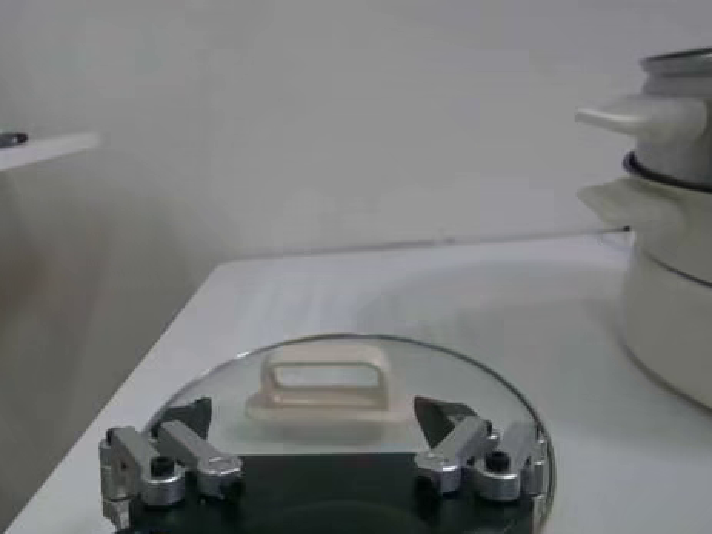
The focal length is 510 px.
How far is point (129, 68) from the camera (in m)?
0.69
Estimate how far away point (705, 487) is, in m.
0.28
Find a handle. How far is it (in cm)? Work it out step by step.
Pixel: (654, 119)
Edges: (577, 119), (706, 119)
Size in pixels = 706 − 577 = 129 px
Real size ≈ 8.0 cm
Depth = focal length × real size / size in pixels = 510 × 8.0 / 129 = 31.6 cm
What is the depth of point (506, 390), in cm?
37.7
